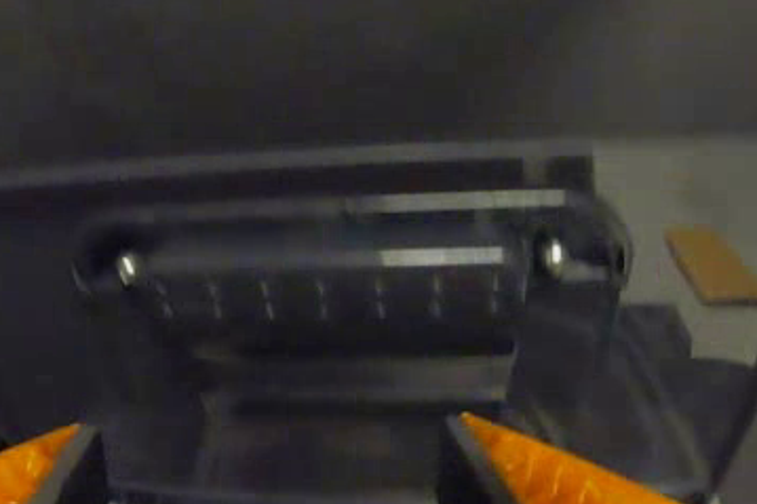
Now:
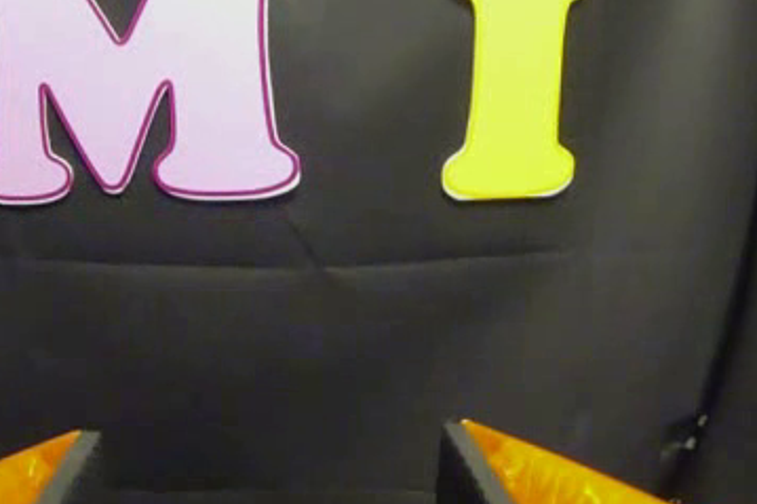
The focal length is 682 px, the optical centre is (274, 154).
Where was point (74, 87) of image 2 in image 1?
out of view
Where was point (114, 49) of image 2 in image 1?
out of view
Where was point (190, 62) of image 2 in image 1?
out of view
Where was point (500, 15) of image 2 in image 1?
out of view
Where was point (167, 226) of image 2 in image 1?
out of view
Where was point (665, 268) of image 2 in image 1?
out of view
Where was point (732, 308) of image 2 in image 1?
out of view
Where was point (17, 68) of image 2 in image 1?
out of view
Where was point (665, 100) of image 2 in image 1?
out of view
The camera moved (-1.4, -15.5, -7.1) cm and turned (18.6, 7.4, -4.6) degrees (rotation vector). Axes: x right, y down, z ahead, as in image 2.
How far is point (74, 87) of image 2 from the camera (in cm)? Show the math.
In image 1: out of view, so can't triangulate
Depth by eye ~ 70.5 cm
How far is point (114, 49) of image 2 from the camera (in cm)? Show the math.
In image 1: out of view, so can't triangulate
Depth by eye ~ 70.2 cm
